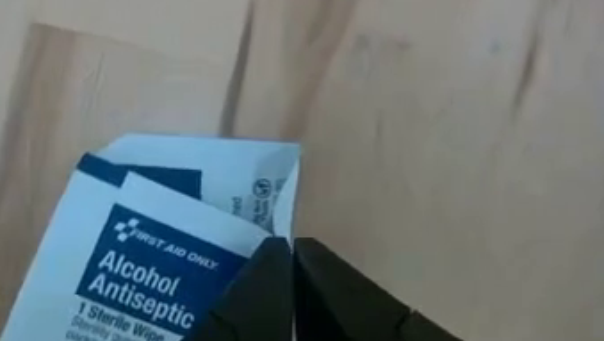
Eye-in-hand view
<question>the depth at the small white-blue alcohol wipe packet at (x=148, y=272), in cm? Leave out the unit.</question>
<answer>11</answer>
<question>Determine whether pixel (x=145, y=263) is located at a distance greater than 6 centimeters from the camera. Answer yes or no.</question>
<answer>Yes</answer>
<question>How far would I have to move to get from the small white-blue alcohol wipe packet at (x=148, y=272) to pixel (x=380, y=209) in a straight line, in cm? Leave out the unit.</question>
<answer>5</answer>
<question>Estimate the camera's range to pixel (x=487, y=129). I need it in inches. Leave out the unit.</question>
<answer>5</answer>
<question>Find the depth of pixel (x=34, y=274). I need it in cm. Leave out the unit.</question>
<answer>11</answer>
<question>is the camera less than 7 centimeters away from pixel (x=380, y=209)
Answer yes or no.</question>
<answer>No</answer>
